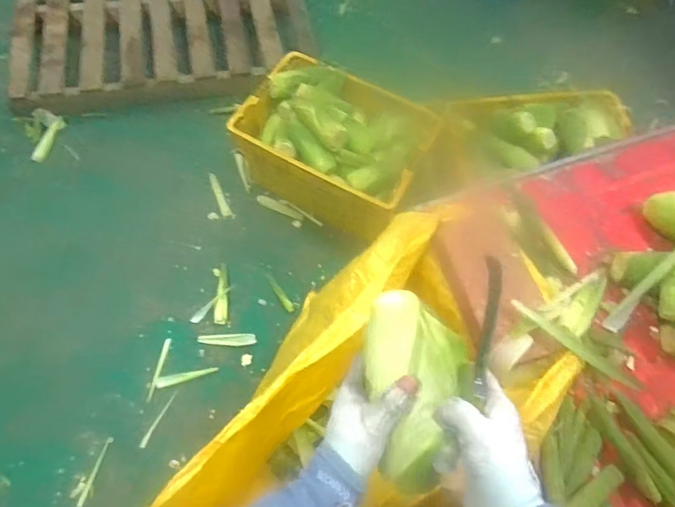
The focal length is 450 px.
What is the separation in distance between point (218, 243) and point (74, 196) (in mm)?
607

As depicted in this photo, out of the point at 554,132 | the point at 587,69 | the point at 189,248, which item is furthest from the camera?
the point at 587,69

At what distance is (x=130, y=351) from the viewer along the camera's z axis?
139.7cm

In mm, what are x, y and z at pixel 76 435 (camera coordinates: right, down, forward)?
(-757, 529, 1327)

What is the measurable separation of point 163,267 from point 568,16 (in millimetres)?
2115

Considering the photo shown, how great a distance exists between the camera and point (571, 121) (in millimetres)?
1298

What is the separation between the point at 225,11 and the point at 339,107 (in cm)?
79.8

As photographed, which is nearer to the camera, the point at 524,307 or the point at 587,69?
the point at 524,307

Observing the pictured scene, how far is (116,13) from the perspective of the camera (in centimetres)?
180.2

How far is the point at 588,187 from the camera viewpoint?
0.76 m

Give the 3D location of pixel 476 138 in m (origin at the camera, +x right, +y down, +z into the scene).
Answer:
(0.422, -0.348, 1.351)

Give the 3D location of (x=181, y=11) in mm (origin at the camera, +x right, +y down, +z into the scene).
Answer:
(-614, -954, 1794)

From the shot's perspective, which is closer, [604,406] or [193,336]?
[604,406]

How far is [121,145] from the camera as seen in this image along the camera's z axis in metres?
1.69

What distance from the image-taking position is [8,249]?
162.2 centimetres

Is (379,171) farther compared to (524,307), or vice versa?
(379,171)

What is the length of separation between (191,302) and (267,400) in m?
0.91

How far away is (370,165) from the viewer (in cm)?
134.7

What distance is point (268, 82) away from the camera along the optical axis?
140.7 cm

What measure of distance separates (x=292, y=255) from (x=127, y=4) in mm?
1258

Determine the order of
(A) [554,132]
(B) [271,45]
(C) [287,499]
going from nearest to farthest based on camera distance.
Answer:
(C) [287,499]
(A) [554,132]
(B) [271,45]

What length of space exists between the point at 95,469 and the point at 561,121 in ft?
5.38

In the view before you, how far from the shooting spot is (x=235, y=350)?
139.4cm
